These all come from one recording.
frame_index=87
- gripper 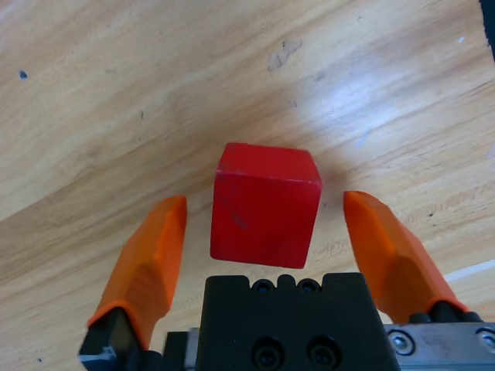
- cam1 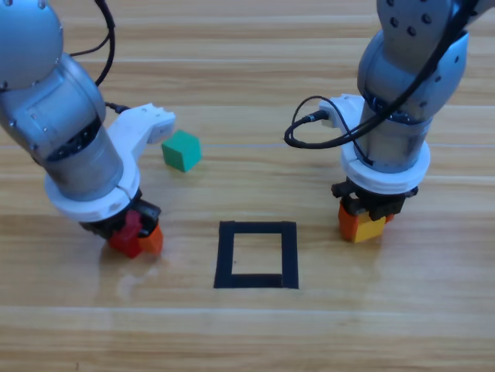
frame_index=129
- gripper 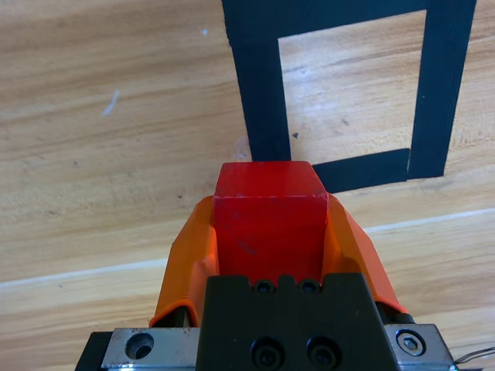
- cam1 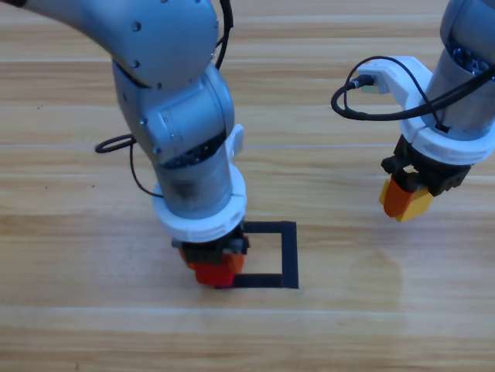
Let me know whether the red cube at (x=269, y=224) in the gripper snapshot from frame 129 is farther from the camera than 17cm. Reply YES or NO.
NO.
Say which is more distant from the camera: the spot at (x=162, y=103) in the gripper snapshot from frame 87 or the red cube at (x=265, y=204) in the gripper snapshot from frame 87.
My answer is the spot at (x=162, y=103) in the gripper snapshot from frame 87.
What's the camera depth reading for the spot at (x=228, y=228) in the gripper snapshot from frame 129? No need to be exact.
Maybe 11cm.
